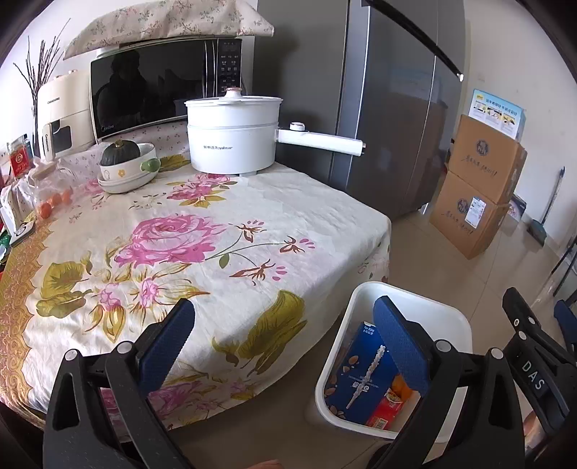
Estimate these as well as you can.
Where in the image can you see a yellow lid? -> not in view
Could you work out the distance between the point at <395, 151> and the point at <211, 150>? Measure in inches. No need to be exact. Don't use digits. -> twenty-two inches
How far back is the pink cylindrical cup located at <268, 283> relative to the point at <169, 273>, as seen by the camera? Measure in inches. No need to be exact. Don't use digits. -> can't see any pink cylindrical cup
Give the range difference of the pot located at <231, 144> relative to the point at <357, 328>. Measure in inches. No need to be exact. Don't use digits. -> three inches
